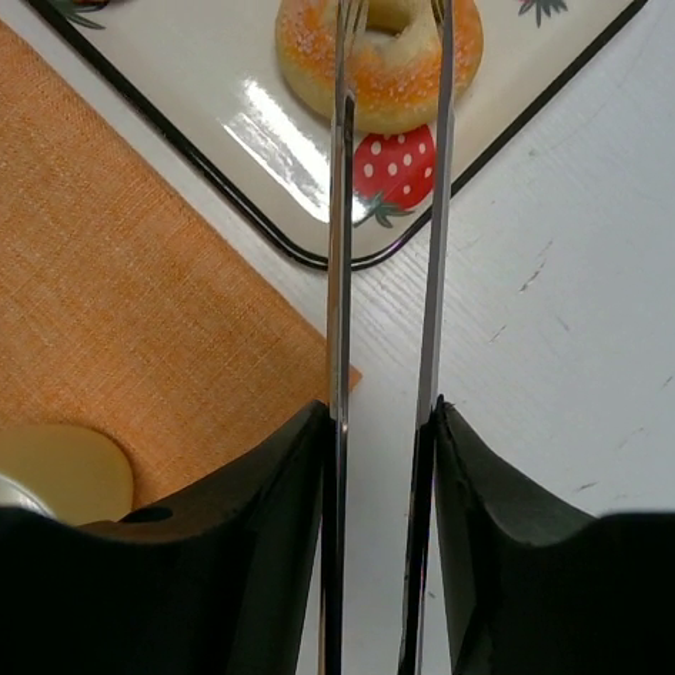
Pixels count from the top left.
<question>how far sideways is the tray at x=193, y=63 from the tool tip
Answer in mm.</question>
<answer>My estimate is 100 millimetres to the left.</answer>
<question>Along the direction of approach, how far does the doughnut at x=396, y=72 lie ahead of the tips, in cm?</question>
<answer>Approximately 18 centimetres.</answer>
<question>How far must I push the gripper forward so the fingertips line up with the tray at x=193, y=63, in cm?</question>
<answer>The tray at x=193, y=63: 20 centimetres.</answer>
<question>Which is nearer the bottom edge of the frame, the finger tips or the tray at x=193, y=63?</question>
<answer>The finger tips are closer to the bottom edge than the tray at x=193, y=63.</answer>
